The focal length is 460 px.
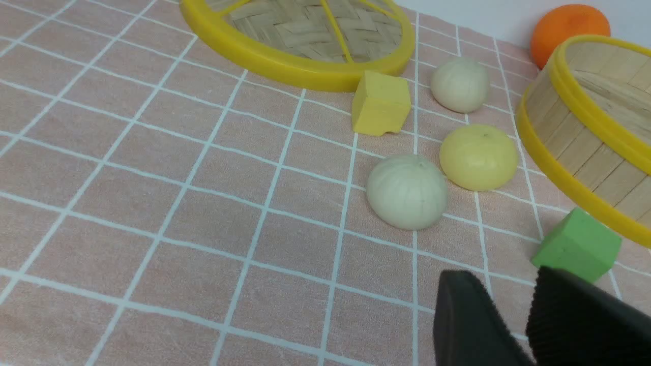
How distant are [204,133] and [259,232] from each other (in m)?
0.086

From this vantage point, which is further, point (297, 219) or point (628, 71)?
point (628, 71)

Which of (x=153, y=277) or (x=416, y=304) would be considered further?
(x=416, y=304)

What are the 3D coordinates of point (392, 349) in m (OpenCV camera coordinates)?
(0.033, 0.083, 0.237)

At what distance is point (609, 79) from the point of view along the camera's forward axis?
483 mm

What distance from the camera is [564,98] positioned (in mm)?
367

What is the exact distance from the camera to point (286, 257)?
10.11 inches

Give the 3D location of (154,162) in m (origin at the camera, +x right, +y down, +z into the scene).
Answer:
(-0.104, -0.016, 0.277)

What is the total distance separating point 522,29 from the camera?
53.8cm

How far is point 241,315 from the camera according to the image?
8.93 inches

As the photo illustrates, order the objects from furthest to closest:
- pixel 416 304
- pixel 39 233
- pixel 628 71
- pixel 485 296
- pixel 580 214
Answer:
1. pixel 628 71
2. pixel 580 214
3. pixel 416 304
4. pixel 39 233
5. pixel 485 296

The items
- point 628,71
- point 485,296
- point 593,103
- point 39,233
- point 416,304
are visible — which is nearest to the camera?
point 485,296

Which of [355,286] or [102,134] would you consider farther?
[102,134]

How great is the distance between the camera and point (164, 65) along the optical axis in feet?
1.121

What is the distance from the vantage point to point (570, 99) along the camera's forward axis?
1.184 feet

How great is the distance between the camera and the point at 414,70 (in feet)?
1.450

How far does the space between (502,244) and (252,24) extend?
25.6cm

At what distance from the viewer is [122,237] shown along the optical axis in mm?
238

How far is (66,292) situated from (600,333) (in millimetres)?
212

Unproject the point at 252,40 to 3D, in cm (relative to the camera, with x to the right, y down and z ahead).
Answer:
(-6.0, -11.7, 36.3)

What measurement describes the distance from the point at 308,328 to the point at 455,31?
0.418 metres

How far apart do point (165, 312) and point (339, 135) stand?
0.595 ft

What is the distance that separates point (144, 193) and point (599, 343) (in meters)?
0.232
